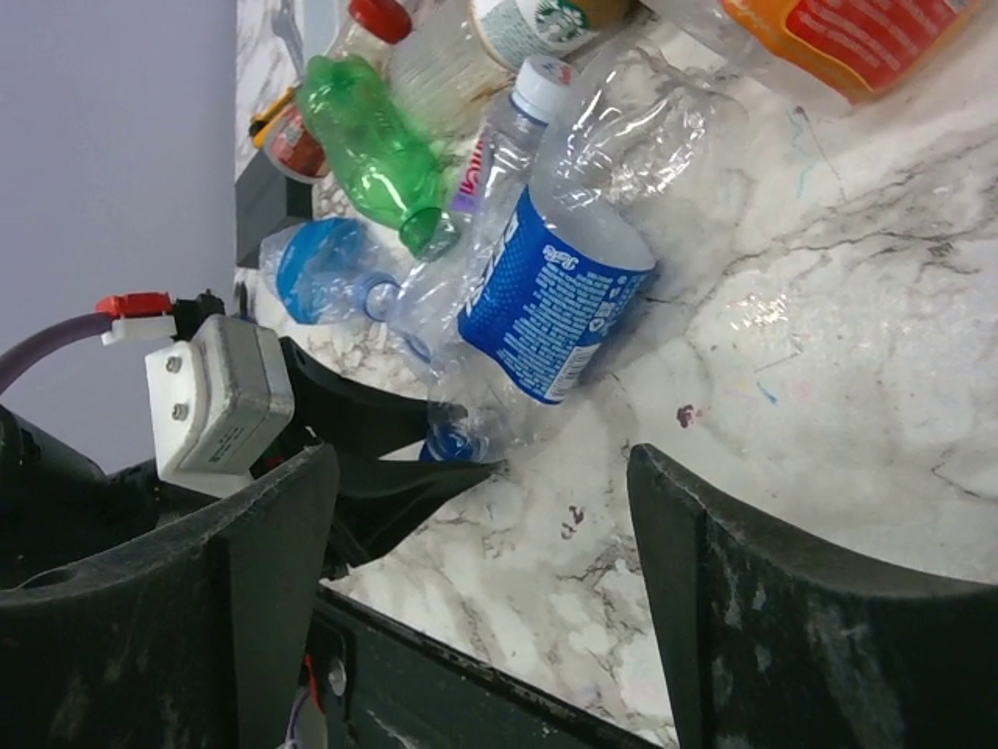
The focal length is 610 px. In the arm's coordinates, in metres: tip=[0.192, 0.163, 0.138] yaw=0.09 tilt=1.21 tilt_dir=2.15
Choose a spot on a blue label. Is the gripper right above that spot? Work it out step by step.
Blue label: pixel (546, 303)
Spot straight below the gripper: (755, 449)
Error right in the image ~ -0.056 m
Error up in the image ~ 0.059 m
Image right, in the arm's axes = (cos(yaw), sin(yaw)) = (cos(0.09), sin(0.09)) = (0.996, 0.090)
Image up, in the arm's axes = (-sin(yaw), cos(yaw)) = (-0.090, 0.996)
Move = error right * image right + error up * image up = -0.056 * (0.996, 0.090) + 0.059 * (-0.090, 0.996) = (-0.061, 0.054) m
Goal = tip + move = (0.192, 0.163) + (-0.061, 0.054) = (0.131, 0.217) m
Distance to move = sqrt((-0.061)**2 + 0.054**2) = 0.081 m
Lined up (within 0.02 m)? 0.081 >= 0.02, so no
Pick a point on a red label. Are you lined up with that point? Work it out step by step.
Red label: pixel (878, 38)
Spot straight below the gripper: (755, 449)
Error right in the image ~ 0.068 m
Error up in the image ~ 0.105 m
Image right, in the arm's axes = (cos(yaw), sin(yaw)) = (cos(0.09), sin(0.09)) = (0.996, 0.090)
Image up, in the arm's axes = (-sin(yaw), cos(yaw)) = (-0.090, 0.996)
Move = error right * image right + error up * image up = 0.068 * (0.996, 0.090) + 0.105 * (-0.090, 0.996) = (0.058, 0.111) m
Goal = tip + move = (0.192, 0.163) + (0.058, 0.111) = (0.250, 0.274) m
Distance to move = sqrt(0.058**2 + 0.111**2) = 0.125 m
Lined up (within 0.02 m)? 0.125 >= 0.02, so no
